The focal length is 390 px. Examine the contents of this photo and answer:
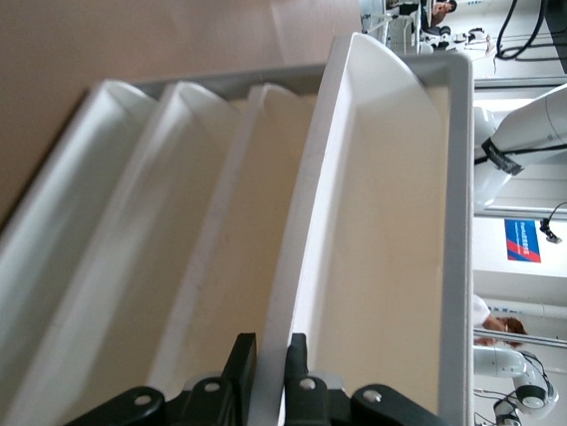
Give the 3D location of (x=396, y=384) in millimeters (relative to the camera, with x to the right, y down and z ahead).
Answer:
(69, 105, 235)

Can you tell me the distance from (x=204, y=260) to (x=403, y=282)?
13.6cm

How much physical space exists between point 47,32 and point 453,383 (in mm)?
336

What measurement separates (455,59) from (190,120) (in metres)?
0.190

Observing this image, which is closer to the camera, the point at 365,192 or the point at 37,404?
the point at 37,404

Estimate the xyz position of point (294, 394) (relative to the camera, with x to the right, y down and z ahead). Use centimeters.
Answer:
(0.3, 5.3, 11.3)

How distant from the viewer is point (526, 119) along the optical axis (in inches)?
25.37

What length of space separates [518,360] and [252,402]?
1.473 meters

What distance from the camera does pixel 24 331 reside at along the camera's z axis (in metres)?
0.256

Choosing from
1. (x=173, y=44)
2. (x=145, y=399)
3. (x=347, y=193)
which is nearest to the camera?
(x=145, y=399)

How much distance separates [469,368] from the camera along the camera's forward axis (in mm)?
148

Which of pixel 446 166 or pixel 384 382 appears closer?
pixel 446 166

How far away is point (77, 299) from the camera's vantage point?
0.218 meters

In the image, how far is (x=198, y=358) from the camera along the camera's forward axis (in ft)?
0.675

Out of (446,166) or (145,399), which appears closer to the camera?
(145,399)

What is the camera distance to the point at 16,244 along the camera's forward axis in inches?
9.89

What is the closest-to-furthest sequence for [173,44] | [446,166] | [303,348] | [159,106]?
1. [303,348]
2. [446,166]
3. [159,106]
4. [173,44]

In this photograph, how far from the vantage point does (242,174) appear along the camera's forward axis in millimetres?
241

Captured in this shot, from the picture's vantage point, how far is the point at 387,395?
10.8 cm

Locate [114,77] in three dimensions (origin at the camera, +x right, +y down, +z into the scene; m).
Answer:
(-0.148, -0.118, 0.338)

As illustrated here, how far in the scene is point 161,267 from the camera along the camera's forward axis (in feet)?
0.903

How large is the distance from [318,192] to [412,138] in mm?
110

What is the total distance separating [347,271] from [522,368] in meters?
1.394
